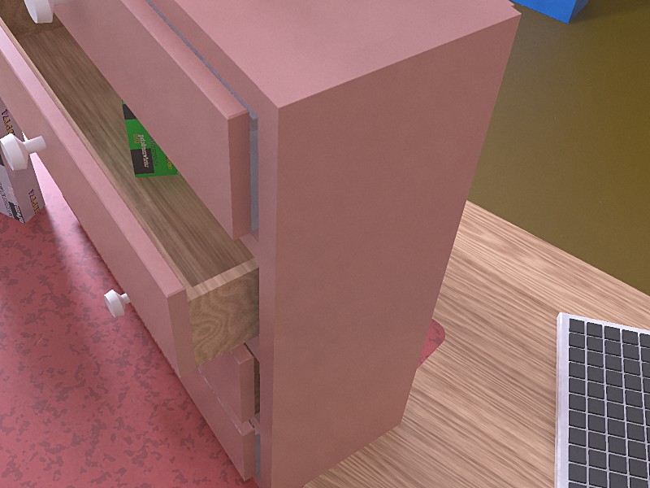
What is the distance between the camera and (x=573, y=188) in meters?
2.072

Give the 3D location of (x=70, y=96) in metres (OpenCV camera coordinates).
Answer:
(-0.225, -0.130, 0.665)

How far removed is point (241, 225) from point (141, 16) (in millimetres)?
125

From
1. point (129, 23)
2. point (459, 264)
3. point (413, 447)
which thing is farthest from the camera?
point (459, 264)

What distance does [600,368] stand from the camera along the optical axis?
2.578 ft

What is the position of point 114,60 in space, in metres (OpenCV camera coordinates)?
(-0.133, -0.116, 0.477)

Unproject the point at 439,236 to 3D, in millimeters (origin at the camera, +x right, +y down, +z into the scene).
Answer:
(79, -5, 516)

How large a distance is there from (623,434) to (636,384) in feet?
0.208

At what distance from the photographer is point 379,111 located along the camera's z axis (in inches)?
14.92

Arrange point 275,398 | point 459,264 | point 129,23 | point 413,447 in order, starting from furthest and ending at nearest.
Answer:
point 459,264 > point 413,447 > point 275,398 > point 129,23

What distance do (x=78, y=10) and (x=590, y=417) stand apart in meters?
0.589

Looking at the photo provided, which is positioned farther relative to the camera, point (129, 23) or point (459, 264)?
point (459, 264)

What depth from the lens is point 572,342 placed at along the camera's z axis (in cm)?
80.0

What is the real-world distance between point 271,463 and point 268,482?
4.8 cm

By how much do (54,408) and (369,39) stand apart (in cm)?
52.8

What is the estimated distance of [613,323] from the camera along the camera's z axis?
2.707ft

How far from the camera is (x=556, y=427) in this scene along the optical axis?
2.454 feet

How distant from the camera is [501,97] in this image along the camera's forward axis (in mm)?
2314

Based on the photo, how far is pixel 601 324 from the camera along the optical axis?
2.699 feet

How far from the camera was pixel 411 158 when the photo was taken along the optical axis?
1.401ft

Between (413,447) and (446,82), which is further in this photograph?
(413,447)

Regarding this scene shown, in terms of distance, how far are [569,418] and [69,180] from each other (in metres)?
0.518

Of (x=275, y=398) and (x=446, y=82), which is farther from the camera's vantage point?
(x=275, y=398)
